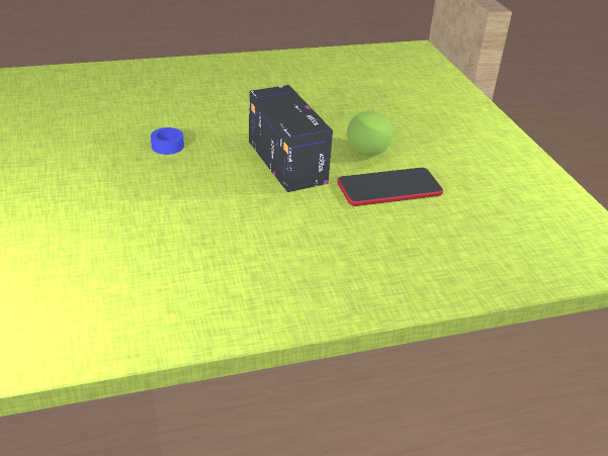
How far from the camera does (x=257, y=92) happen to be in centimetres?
107.7

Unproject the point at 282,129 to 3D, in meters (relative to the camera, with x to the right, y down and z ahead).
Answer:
(-0.029, -0.134, 0.992)

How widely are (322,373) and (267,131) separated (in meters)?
0.993

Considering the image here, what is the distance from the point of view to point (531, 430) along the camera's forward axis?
1779 millimetres

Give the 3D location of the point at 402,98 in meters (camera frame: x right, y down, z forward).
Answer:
(0.174, -0.229, 1.286)

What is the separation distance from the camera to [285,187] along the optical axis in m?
1.028

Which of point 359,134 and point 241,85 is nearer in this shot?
point 359,134

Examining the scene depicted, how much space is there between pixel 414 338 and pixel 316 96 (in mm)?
573

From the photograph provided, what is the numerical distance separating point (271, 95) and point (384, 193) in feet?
0.734

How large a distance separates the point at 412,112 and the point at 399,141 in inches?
4.14

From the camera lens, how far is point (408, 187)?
3.412ft

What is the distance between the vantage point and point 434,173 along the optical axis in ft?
3.576

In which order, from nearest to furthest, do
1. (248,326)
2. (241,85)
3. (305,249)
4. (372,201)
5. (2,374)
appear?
(2,374) → (248,326) → (305,249) → (372,201) → (241,85)

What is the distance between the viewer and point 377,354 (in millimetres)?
1955

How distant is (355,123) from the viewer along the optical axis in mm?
1088

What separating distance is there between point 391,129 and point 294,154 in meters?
0.181

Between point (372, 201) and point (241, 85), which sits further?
point (241, 85)

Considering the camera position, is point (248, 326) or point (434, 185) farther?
point (434, 185)

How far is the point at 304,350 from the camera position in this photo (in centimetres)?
79.8

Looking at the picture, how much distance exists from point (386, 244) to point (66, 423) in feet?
3.670

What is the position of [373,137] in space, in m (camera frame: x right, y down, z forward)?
(0.103, -0.135, 1.077)

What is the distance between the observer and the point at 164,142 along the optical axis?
1085mm

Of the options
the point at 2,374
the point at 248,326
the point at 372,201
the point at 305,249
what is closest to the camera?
the point at 2,374
